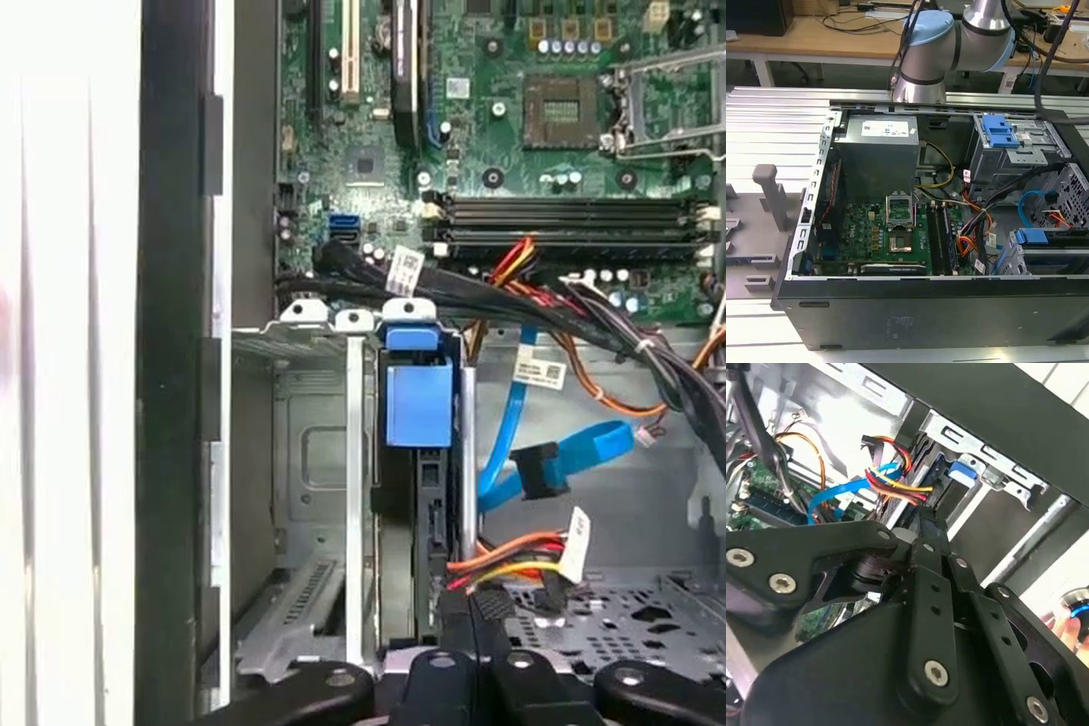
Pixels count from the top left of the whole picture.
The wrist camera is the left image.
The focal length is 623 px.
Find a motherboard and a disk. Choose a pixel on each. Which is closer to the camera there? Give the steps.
Motherboard: pixel (559, 94), depth ≈ 34.7 cm
Disk: pixel (433, 522), depth ≈ 20.9 cm
Compare the depths: 20.9 < 34.7
Closer to the camera: disk
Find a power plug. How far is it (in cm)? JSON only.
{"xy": [553, 589], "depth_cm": 22.1}
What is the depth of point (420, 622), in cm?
20.5
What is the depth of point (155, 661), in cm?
18.3
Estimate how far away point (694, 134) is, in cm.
32.9
